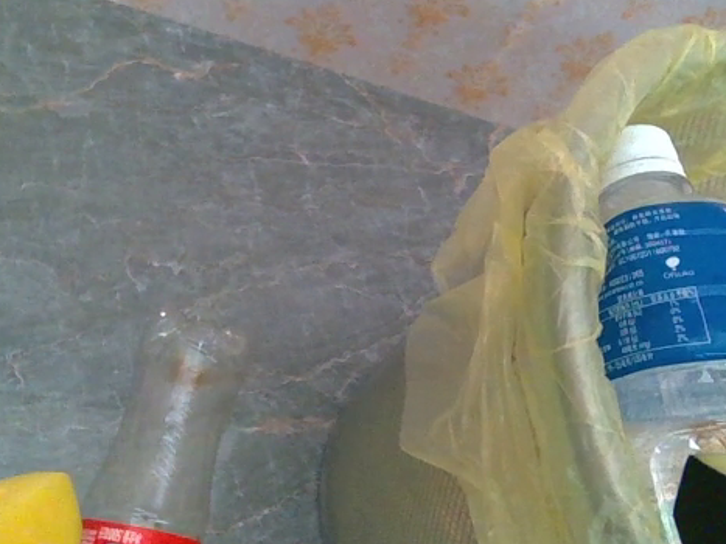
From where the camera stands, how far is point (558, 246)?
0.147m

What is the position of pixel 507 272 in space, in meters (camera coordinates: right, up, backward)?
(0.040, 0.000, -0.168)

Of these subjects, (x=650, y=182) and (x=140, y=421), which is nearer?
(x=650, y=182)

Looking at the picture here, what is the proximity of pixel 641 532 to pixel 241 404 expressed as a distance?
29.4 centimetres

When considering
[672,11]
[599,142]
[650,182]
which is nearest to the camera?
[599,142]

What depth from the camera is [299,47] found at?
1.676ft

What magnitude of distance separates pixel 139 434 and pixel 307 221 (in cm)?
19.1

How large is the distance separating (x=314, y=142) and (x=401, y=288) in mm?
138

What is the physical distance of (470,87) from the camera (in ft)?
1.770

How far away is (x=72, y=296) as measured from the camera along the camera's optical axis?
37.5cm

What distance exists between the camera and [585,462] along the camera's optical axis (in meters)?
0.134

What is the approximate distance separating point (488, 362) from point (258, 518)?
0.792ft

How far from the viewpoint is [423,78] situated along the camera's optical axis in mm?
533

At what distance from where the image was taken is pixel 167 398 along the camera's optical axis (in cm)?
33.9

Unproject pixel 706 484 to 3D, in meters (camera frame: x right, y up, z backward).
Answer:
(0.048, -0.030, -0.085)

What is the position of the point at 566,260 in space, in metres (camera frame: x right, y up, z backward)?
(0.049, 0.003, -0.146)

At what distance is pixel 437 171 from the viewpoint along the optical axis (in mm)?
523

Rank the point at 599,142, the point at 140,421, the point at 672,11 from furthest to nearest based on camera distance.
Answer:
the point at 672,11, the point at 140,421, the point at 599,142

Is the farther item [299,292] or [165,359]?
[299,292]

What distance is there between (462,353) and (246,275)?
26.0cm

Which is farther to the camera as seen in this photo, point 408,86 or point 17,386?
point 408,86

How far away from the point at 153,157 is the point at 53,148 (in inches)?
2.52

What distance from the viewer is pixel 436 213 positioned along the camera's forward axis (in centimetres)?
50.3
